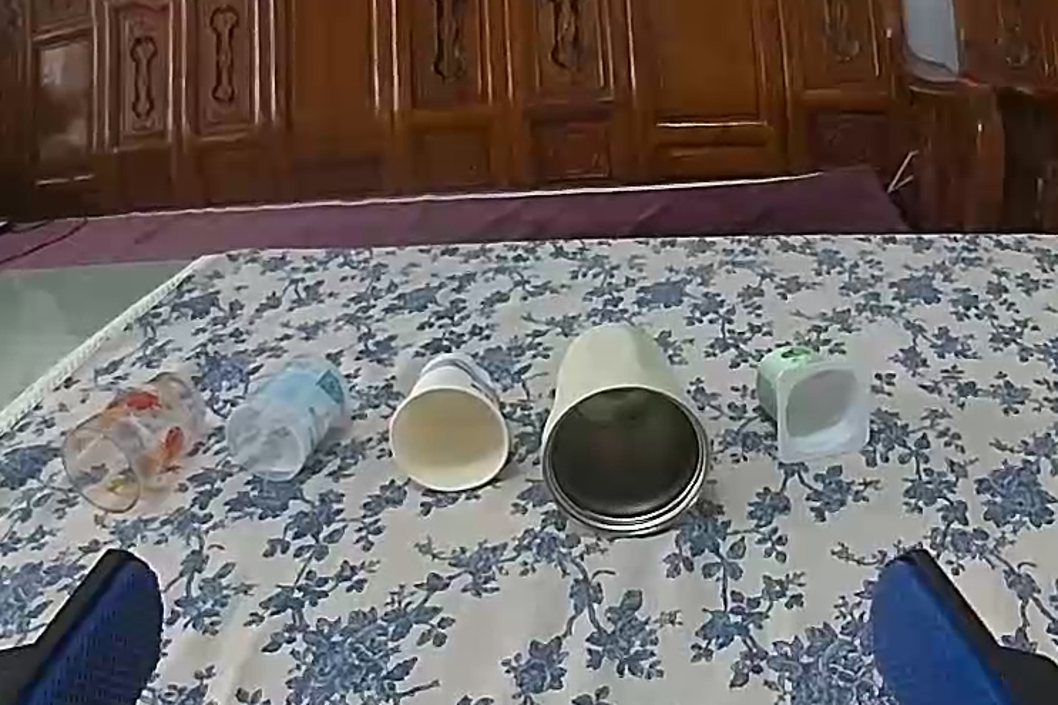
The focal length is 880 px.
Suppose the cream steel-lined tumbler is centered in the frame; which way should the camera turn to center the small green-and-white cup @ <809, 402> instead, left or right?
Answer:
right
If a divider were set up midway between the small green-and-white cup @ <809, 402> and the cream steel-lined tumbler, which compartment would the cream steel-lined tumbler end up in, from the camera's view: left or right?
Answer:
left
